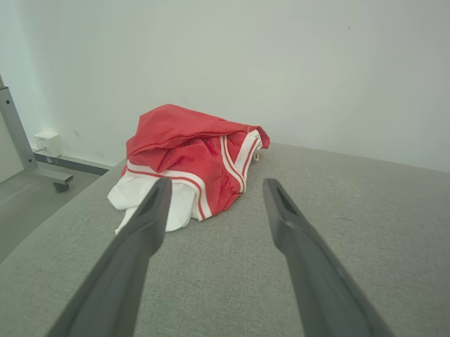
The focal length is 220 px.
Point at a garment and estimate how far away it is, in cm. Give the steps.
Pixel: (190, 158)
Edge pixels: (126, 164), (242, 193)
Size in pixels = √((242 − 126)² + (193 − 164)²) = 120 px
Physical size ≈ 15.4 cm
Depth = focal length × physical size / size in pixels = 220 × 15.4 / 120 = 28.2 cm
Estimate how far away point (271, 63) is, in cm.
58.1
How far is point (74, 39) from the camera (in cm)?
69.2
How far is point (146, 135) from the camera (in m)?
0.271
